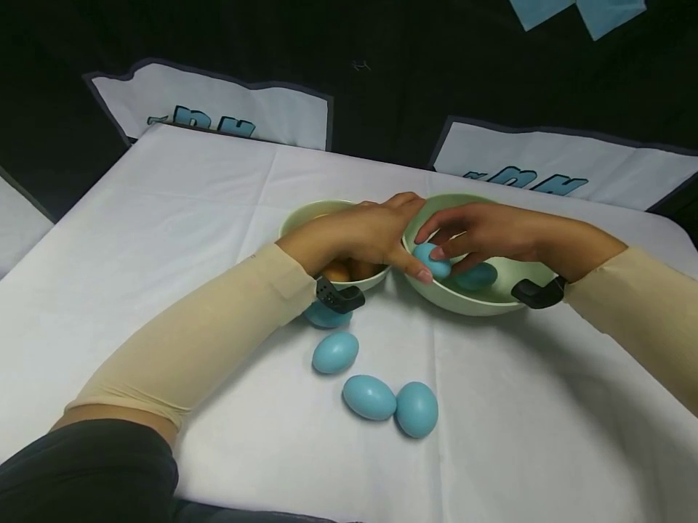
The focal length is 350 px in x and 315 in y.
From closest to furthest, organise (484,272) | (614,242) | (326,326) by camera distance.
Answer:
(614,242), (326,326), (484,272)

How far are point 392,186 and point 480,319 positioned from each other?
0.299m

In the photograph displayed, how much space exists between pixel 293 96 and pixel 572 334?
0.573m

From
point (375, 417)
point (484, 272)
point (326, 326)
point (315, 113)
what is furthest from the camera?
point (315, 113)

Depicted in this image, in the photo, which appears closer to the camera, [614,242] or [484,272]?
[614,242]

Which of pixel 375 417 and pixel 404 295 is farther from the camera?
pixel 404 295

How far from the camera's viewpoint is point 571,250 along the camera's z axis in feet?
1.126

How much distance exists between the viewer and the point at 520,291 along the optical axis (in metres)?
0.402

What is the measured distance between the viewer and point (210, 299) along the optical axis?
1.066 ft

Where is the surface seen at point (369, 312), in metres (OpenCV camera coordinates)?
(0.026, 0.075, 0.466)

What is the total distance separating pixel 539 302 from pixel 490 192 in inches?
13.16

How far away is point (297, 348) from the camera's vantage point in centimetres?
42.0

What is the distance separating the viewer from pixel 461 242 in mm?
409

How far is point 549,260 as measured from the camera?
366mm

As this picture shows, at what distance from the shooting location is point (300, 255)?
13.44 inches

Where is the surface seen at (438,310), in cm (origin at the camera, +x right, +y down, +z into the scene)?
(11.9, 7.4, 47.8)

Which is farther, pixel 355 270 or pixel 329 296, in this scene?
pixel 355 270

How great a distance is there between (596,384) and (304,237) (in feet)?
1.319

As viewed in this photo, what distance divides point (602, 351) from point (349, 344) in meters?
0.330

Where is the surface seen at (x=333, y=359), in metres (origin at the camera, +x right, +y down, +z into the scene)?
(-0.017, 0.122, 0.394)

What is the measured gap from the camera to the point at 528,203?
678 millimetres

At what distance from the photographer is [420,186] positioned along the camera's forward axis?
0.644m

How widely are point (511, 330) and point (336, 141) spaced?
0.450 metres
